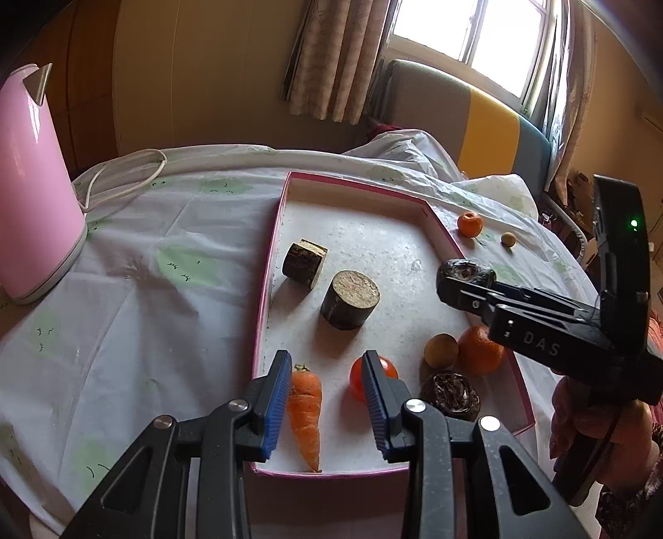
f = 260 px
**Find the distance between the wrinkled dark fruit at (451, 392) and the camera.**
14 cm

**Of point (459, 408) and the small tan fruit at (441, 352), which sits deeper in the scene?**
the small tan fruit at (441, 352)

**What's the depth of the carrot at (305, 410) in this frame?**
12 cm

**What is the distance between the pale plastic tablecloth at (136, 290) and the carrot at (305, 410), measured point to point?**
16 cm

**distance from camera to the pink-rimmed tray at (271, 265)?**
18 cm

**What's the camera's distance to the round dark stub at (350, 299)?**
16 cm

